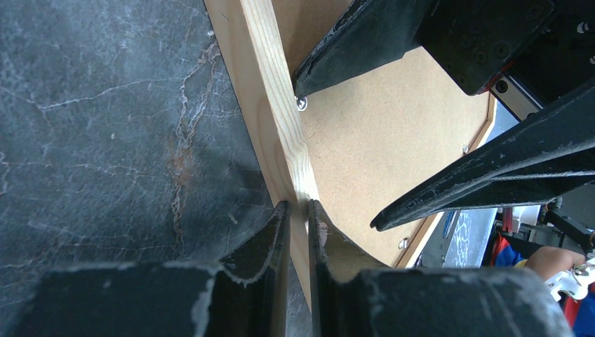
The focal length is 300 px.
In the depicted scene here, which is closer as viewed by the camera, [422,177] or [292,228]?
[292,228]

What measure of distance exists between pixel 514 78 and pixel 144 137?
0.504ft

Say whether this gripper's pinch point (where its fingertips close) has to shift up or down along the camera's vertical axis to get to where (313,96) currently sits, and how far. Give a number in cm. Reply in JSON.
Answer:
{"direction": "up", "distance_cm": 5.6}

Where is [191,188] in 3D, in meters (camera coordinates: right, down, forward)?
(-0.044, 0.008, 0.120)

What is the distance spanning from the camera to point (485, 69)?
0.443ft

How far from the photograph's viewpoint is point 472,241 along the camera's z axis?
24.87 inches

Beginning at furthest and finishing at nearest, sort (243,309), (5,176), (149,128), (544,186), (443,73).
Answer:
(443,73)
(544,186)
(149,128)
(5,176)
(243,309)

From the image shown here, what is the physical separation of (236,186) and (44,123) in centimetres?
7.1

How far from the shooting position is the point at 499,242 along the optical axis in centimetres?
113.1

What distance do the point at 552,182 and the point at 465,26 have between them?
76 millimetres

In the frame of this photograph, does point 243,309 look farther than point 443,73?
No

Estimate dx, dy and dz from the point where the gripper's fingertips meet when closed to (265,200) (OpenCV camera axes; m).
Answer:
(-0.017, -0.003, 0.004)

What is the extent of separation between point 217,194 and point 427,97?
0.708 ft

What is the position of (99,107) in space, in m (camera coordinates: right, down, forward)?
(-0.061, -0.019, 0.091)

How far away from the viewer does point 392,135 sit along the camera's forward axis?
0.23 meters

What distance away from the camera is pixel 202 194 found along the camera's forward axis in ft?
0.41

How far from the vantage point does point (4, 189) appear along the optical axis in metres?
0.08

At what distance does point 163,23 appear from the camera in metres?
0.10

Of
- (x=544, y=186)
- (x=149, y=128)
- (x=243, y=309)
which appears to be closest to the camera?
(x=243, y=309)

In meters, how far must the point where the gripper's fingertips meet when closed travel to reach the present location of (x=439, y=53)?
0.10

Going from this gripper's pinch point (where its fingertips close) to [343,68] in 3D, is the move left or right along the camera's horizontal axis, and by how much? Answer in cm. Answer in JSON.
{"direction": "right", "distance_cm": 2.1}

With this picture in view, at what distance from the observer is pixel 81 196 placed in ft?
0.30

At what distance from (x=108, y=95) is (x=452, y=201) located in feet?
0.39

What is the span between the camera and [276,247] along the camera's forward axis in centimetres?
8.9

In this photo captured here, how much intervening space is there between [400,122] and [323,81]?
11.8 centimetres

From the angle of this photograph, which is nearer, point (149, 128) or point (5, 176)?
point (5, 176)

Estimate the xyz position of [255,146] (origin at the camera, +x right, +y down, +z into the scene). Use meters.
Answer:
(-0.021, -0.010, 0.138)
